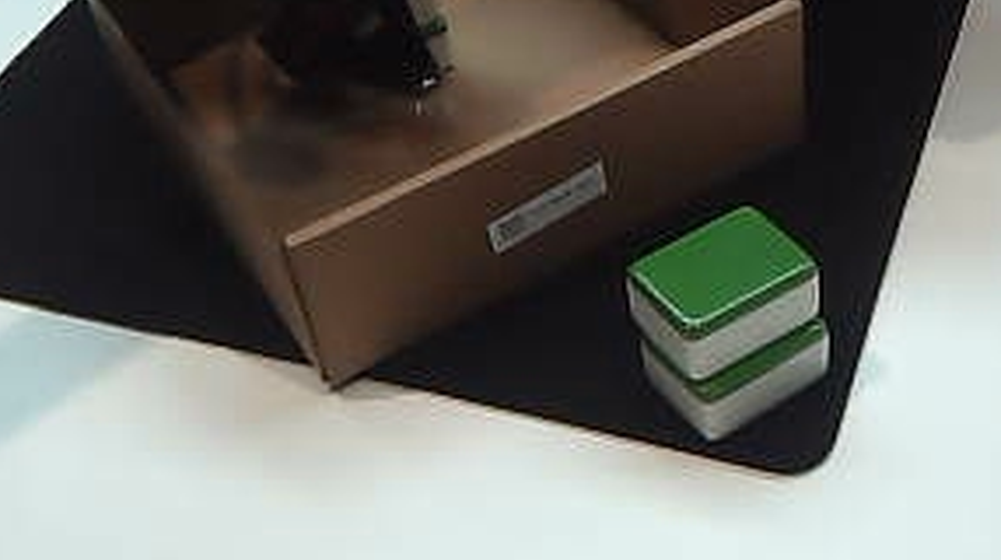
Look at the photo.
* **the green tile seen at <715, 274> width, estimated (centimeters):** 4.3
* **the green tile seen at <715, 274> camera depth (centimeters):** 44.0
